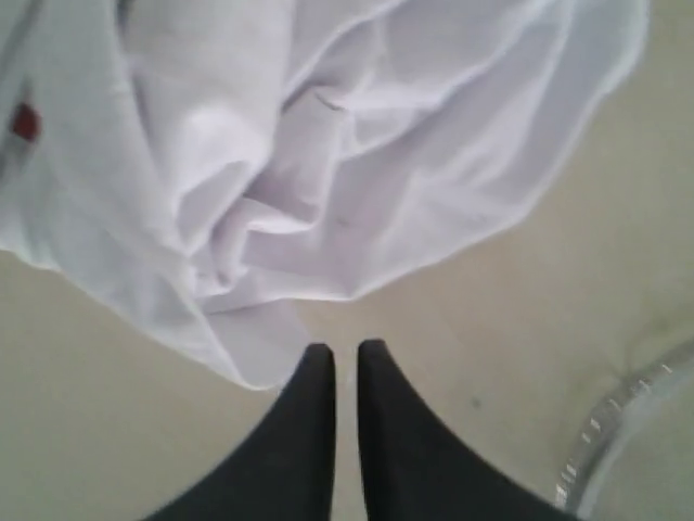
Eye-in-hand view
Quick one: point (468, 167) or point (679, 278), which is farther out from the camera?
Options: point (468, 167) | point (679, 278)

point (679, 278)

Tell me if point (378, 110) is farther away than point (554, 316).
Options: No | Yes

No

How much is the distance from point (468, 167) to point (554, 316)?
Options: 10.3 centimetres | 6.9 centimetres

10.3 centimetres

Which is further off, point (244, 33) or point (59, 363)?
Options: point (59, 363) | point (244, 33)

point (59, 363)

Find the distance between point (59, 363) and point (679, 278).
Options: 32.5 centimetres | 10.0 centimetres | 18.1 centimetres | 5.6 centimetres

32.5 centimetres

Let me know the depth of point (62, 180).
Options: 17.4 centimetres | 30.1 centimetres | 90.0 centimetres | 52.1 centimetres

17.4 centimetres

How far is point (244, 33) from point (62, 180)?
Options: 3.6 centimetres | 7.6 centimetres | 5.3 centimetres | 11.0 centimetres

7.6 centimetres

